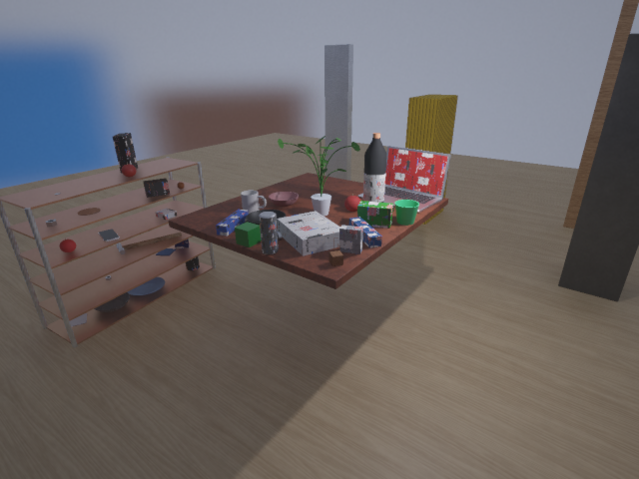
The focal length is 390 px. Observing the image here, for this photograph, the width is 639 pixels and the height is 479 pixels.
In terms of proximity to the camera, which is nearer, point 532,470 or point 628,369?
point 532,470

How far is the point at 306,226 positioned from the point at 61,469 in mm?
1119

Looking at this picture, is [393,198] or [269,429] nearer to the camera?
[269,429]

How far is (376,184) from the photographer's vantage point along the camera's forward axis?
60.94 inches

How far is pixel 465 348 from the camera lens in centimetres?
175.0

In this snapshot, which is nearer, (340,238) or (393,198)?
(340,238)

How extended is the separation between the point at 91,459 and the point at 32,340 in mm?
866

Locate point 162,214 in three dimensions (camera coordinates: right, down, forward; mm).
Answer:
(-865, -140, 2125)

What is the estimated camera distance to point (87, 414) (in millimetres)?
1446

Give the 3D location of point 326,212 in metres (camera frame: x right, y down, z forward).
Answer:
(0.030, -0.111, 1.562)

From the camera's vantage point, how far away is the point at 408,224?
146.0cm

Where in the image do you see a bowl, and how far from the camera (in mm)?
[284, 197], 1736 mm

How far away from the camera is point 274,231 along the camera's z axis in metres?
1.220

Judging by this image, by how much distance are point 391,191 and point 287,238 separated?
69.4 centimetres

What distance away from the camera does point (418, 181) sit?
69.63 inches

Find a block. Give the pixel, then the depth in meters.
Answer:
[248,235], 1.281 meters

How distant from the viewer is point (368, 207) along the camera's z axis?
142.6cm

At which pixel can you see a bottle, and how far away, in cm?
[374,171], 152.6 cm

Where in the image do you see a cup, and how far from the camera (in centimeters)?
(406, 214), 143.5 centimeters

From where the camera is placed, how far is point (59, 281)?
179.3cm

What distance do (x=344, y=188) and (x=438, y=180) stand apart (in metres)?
0.450
